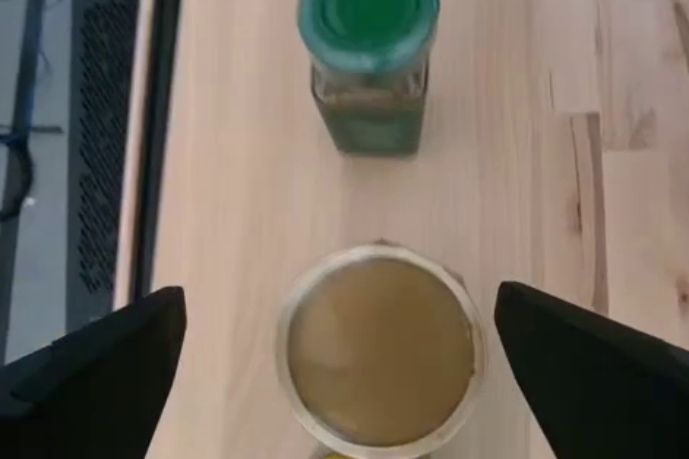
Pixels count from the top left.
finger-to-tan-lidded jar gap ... 2.7 cm
